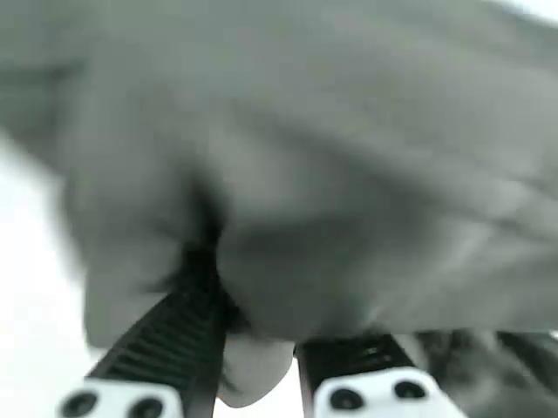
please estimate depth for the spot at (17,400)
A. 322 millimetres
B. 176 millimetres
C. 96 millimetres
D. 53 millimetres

B

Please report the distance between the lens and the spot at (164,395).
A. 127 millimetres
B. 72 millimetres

B

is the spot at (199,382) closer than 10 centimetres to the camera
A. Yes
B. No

A

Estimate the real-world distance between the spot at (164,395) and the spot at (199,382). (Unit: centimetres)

1.2 centimetres

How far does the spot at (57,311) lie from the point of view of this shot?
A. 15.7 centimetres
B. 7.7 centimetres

A

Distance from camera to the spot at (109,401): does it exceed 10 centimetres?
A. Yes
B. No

B

